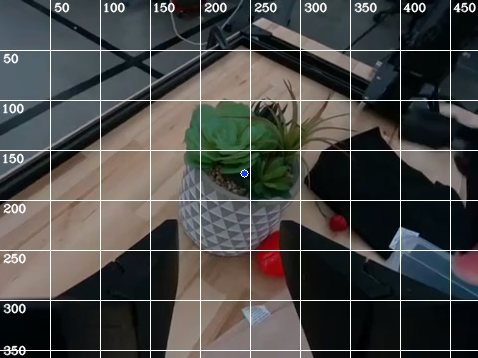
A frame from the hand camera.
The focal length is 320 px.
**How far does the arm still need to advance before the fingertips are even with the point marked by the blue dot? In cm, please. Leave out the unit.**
21.6

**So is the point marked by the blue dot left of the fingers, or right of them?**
right

